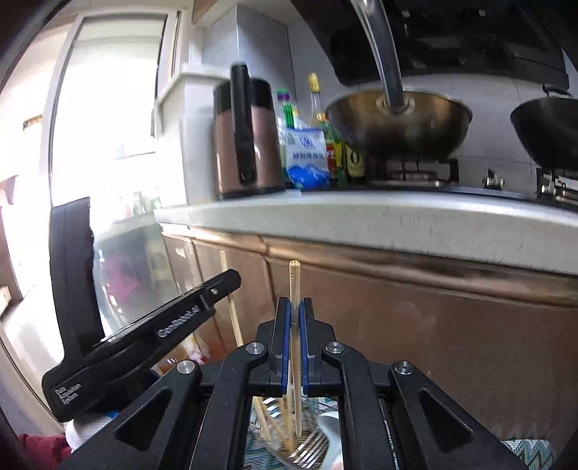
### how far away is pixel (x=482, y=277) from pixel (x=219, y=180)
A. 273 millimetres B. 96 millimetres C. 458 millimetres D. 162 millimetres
C

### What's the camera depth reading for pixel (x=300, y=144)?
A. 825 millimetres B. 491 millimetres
B

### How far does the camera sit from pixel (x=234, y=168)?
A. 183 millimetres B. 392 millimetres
B

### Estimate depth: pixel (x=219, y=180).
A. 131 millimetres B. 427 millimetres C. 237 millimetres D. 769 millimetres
B

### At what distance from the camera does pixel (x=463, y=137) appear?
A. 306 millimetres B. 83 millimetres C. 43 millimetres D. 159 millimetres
A

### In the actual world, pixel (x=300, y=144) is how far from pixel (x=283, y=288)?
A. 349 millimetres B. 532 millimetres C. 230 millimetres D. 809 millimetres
A

